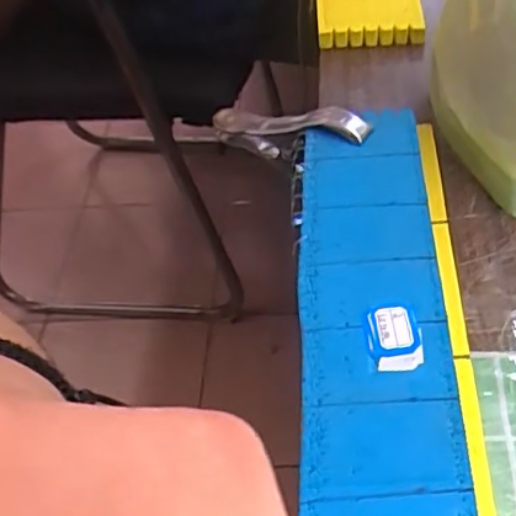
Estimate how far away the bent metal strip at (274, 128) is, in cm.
45.2
